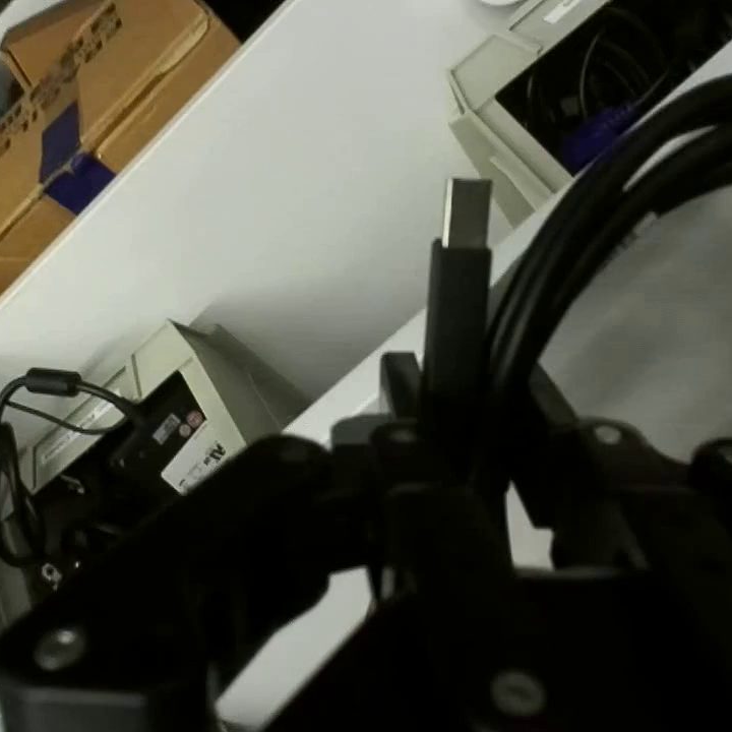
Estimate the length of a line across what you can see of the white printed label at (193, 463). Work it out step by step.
Actual size ≈ 4.4 cm
Edges: (174, 487), (216, 437)
Size in pixels = sqrt((216 - 174)^2 + (487 - 437)^2) = 65 px
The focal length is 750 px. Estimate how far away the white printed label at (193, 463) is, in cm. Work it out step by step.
Distance from the camera = focal length * actual size / size in pixels = 750 * 4.4 / 65 = 50.8 cm
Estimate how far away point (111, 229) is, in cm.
56.3
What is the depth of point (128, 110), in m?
0.64
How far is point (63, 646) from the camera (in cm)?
8.1
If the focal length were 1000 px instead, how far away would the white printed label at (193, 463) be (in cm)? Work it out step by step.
Distance from the camera = focal length * actual size / size in pixels = 1000 * 4.4 / 65 = 67.7 cm
